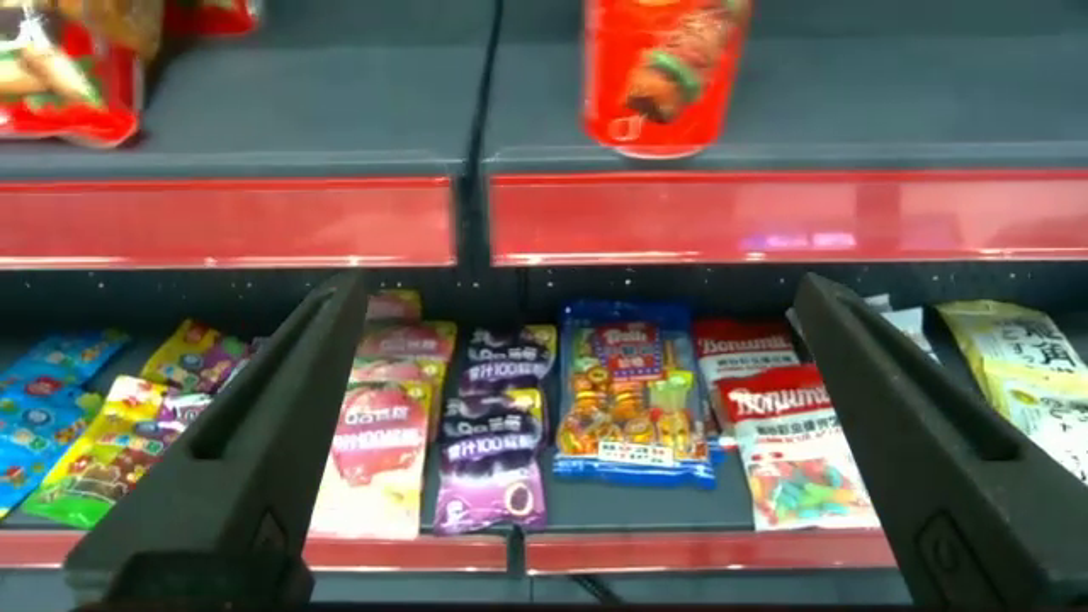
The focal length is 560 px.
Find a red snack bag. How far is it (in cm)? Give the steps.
Pixel: (663, 43)
Endpoints: (585, 79), (733, 79)
Apparent size = 733 - 585 = 148 px
Physical size ≈ 6.1 cm
Distance from the camera = focal length · physical size / apparent size = 560 · 6.1 / 148 = 23.1 cm
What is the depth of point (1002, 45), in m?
0.326
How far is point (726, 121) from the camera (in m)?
0.264
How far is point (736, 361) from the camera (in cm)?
65.2
